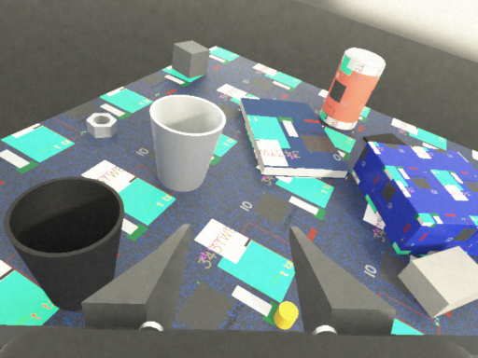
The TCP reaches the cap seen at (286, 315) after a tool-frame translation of 4 centimetres right, 14 centimetres down and 11 centimetres forward.
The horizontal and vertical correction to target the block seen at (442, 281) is 20 centimetres right and 14 centimetres down.
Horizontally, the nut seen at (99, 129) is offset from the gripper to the left.
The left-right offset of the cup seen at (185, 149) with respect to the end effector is 6 centimetres left.
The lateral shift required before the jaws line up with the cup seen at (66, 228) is 14 centimetres left.
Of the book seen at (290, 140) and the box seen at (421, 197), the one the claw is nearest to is the box.
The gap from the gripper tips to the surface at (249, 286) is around 20 centimetres.
